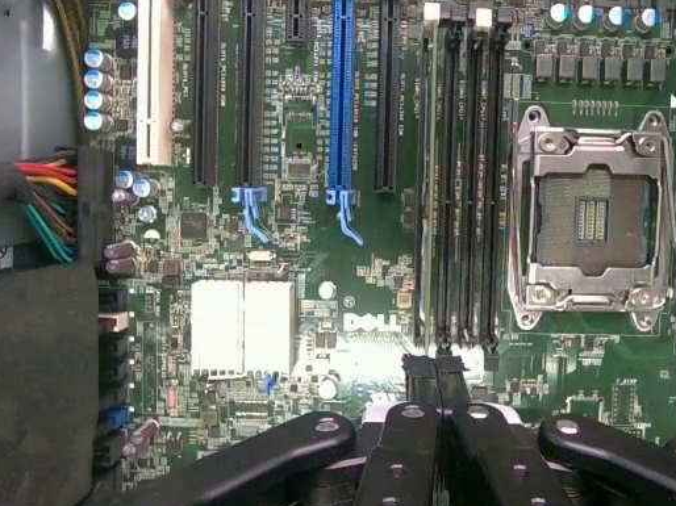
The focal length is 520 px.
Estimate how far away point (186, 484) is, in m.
0.079
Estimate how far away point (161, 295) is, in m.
0.239
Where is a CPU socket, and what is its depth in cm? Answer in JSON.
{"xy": [593, 246], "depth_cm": 24.0}
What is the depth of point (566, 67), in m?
0.233
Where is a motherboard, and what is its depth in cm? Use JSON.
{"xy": [474, 126], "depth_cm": 23.8}
